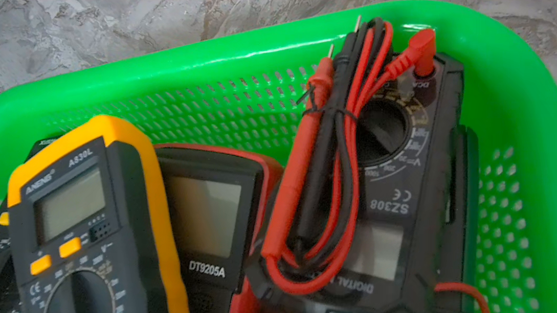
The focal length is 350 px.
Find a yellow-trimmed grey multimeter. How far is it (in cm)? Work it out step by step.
Pixel: (92, 243)
Edges: (21, 301), (182, 282)
Size in pixels = sqrt((182 - 21)^2 + (301 - 282)^2) = 162 px
True size ≈ 7.0 cm
Distance = focal length * true size / size in pixels = 350 * 7.0 / 162 = 15.1 cm
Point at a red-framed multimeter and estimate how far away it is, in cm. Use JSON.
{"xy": [218, 182], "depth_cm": 18.6}
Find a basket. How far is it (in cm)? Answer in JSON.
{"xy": [218, 90], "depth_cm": 21.1}
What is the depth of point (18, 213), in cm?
16.7
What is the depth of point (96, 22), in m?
0.401
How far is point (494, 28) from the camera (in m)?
0.157
